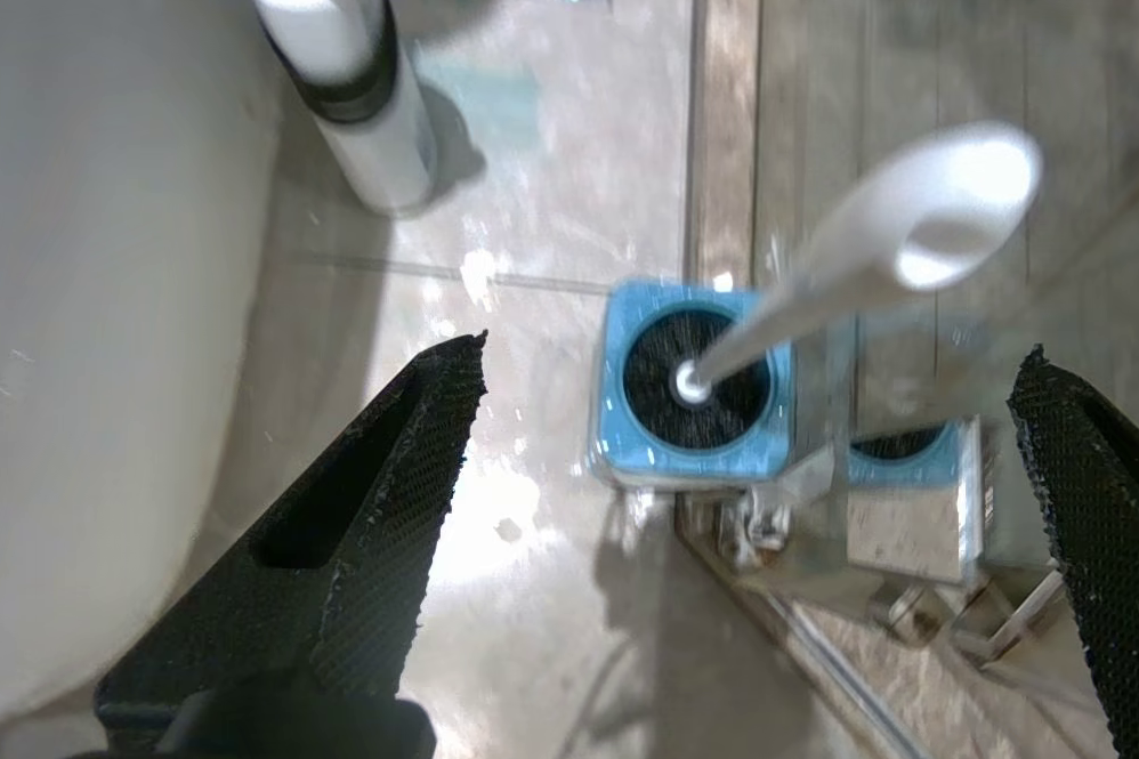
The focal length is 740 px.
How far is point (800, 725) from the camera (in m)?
0.55
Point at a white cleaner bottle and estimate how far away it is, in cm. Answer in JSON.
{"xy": [332, 29], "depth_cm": 34.0}
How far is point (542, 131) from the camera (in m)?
0.57
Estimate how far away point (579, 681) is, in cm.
52.7
